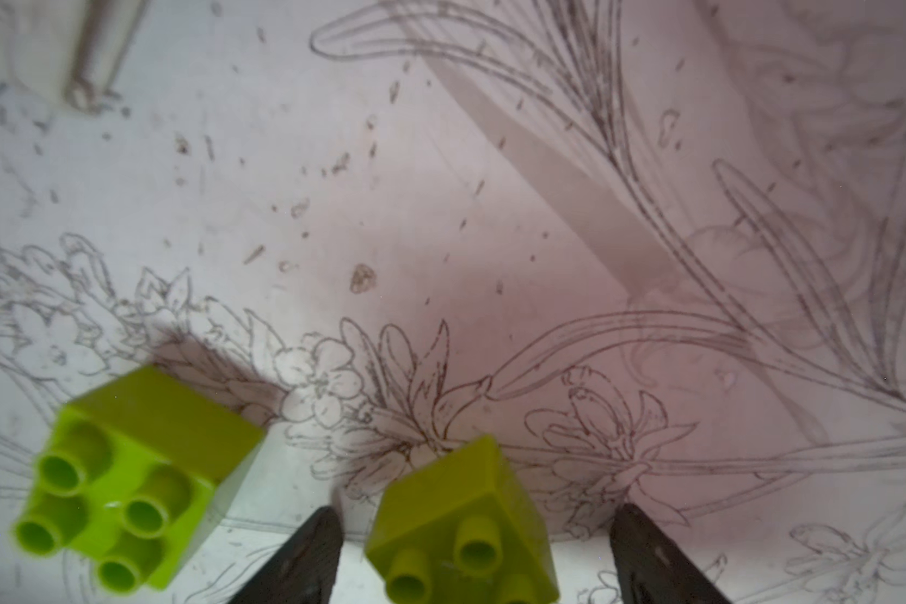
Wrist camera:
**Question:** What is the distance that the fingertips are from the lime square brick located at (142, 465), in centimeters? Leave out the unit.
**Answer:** 7

